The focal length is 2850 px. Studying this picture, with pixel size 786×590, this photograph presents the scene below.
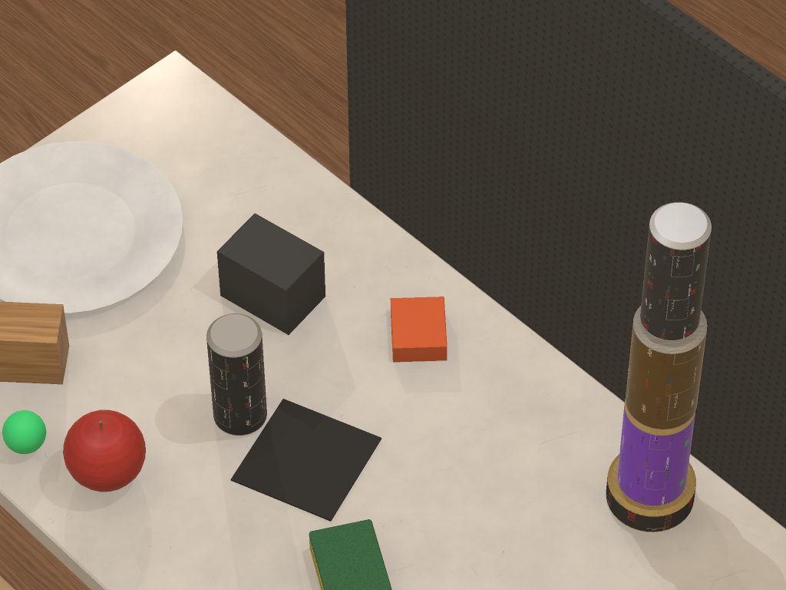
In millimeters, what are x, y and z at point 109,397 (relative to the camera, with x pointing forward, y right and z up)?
(2836, -282, -102)

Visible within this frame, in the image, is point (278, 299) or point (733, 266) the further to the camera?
point (733, 266)

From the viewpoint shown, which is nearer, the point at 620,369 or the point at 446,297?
the point at 446,297

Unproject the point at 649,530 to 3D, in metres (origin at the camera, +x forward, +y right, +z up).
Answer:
(2.724, 0.246, -0.225)

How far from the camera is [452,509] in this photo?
274.9 centimetres

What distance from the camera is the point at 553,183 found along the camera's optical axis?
10.594 feet

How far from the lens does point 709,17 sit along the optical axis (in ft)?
13.783

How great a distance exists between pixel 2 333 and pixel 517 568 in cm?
55.8

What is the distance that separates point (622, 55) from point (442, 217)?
0.545 meters

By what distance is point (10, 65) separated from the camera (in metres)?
4.145

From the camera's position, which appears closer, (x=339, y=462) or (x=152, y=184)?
(x=339, y=462)

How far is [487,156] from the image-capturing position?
3307 mm

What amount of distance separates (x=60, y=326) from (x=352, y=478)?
0.328m

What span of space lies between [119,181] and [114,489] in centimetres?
40.5

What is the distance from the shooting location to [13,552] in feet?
11.838

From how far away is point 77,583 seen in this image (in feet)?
11.740

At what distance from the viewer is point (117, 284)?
9.556ft
